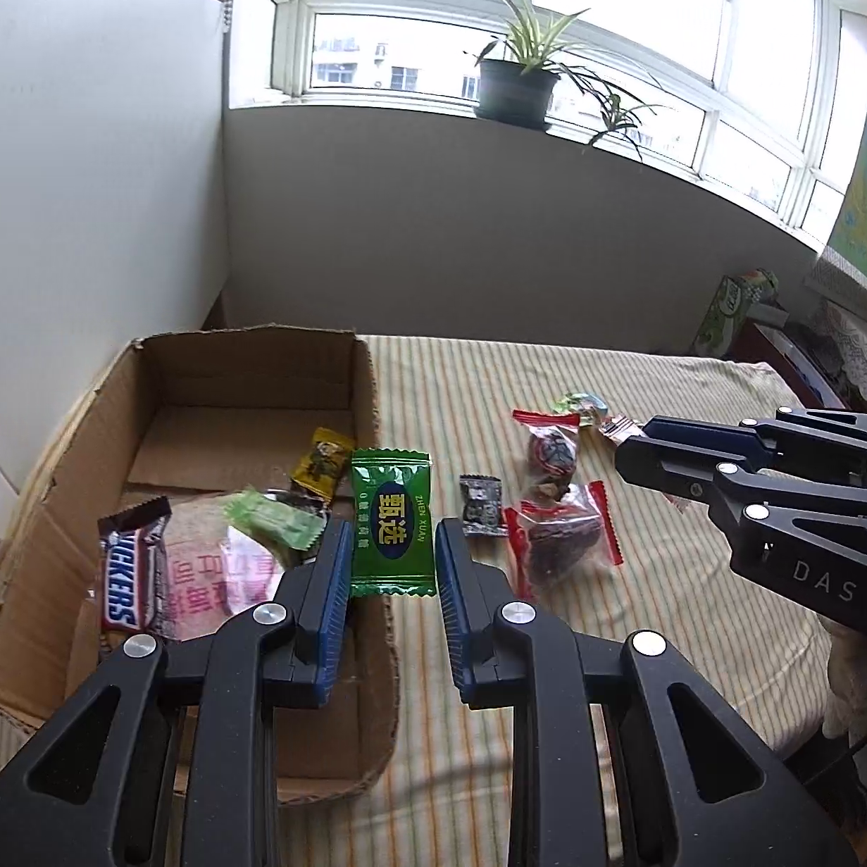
What's the physical length of the green candy at pixel (391, 480)? Give it in inches. Return JSON. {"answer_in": 1.7}
Of the green candy at pixel (391, 480) and the potted plant at pixel (516, 86), which one is farther from the camera? Return JSON. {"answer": "potted plant"}
I'm about to grab the green candy at pixel (391, 480). How wide is it? Give it in inches. Return JSON. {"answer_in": 0.9}
How far off is the yellow snack packet at pixel (321, 468) from whoever took this picture? Give it in inches. Return JSON. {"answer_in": 10.2}
i need the depth for the cardboard box at pixel (219, 410)
Give it in inches. Return JSON. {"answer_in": 11.8}
